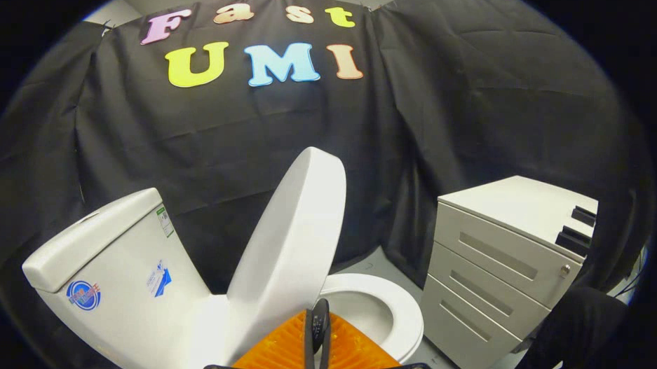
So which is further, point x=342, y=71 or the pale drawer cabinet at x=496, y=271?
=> point x=342, y=71
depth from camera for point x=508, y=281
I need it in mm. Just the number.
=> 288
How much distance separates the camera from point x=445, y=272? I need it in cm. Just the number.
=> 45.7
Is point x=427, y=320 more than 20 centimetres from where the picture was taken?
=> yes
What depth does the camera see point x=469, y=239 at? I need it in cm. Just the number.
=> 39.3
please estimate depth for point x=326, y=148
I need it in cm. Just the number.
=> 107.4
